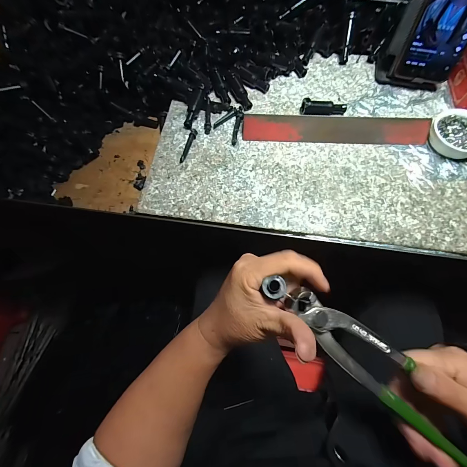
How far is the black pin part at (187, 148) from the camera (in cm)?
37.6
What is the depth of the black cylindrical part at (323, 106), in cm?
38.8
